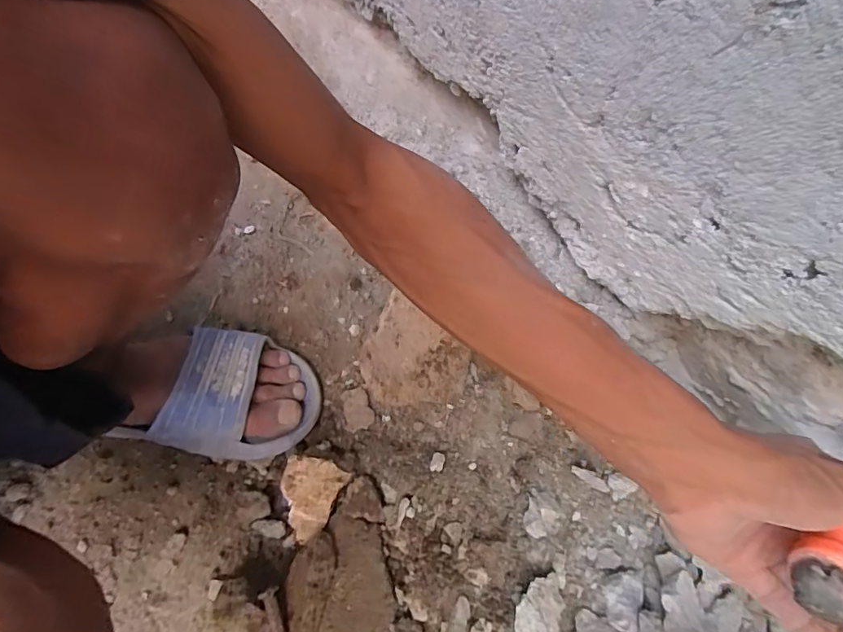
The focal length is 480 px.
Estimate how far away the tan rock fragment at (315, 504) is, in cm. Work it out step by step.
Endpoints: (337, 466), (295, 540)
Actual size ≈ 7.2 cm
Size in pixels = √((337 − 295)² + (540 − 466)²) = 85 px
Depth = focal length × actual size / size in pixels = 480 × 7.2 / 85 = 40.7 cm
